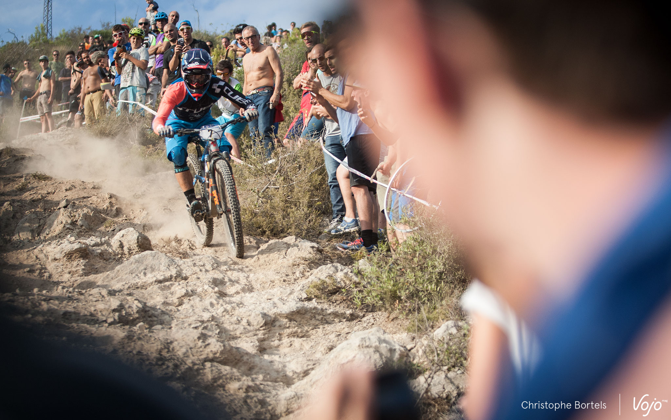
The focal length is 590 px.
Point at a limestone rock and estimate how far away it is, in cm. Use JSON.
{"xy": [131, 242], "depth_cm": 475.3}
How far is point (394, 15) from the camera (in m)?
1.61
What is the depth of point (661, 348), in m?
1.64
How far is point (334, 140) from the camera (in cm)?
551.0
